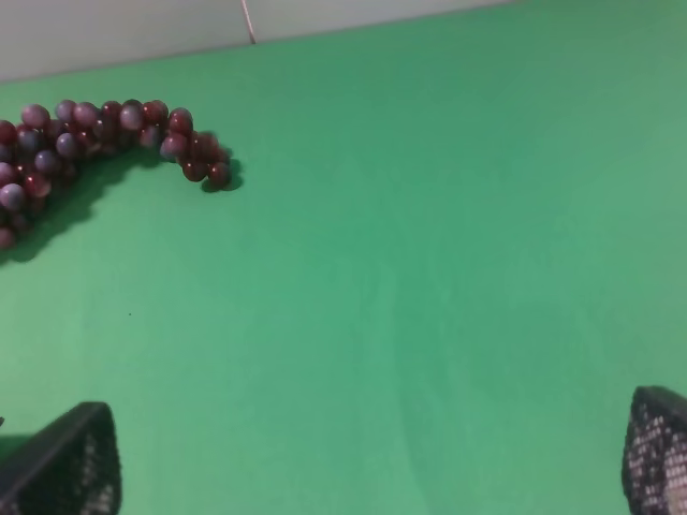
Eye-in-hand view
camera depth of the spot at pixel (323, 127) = 56 cm
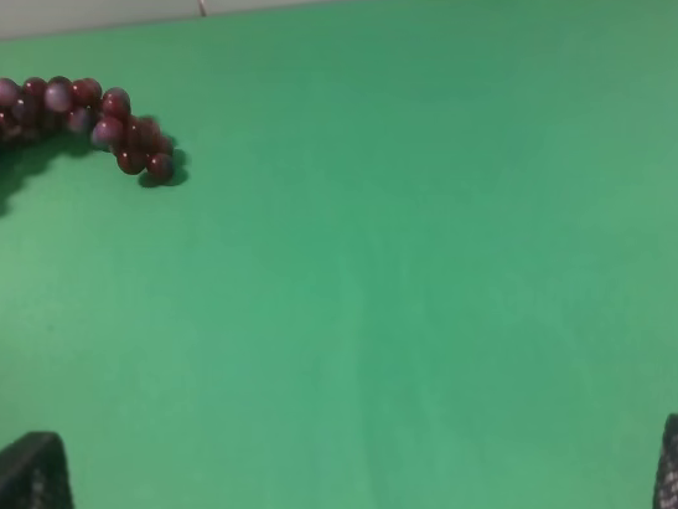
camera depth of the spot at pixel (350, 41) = 61 cm
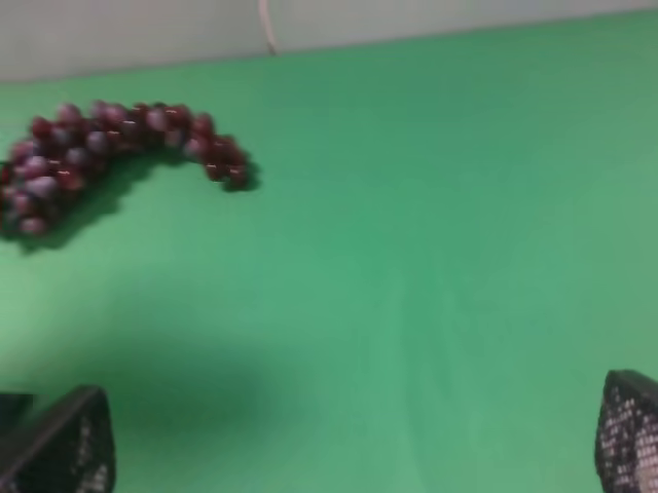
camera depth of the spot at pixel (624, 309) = 42 cm
